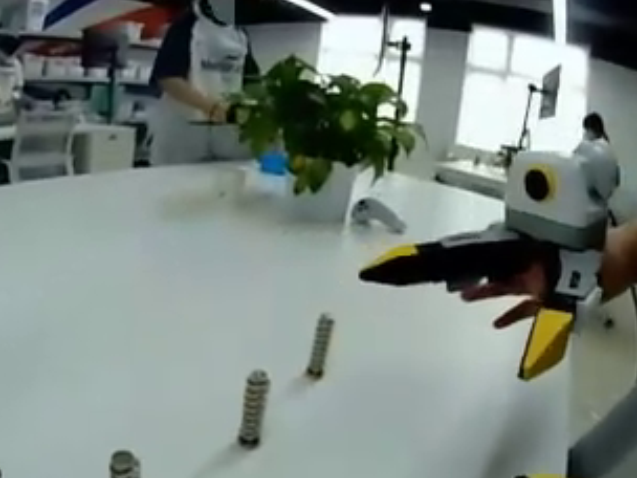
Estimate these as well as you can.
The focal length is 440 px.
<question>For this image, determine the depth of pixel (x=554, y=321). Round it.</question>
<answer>24 centimetres</answer>
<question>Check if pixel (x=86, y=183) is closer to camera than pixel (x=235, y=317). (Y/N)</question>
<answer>N</answer>
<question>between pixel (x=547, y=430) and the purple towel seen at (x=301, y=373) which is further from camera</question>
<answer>not visible</answer>
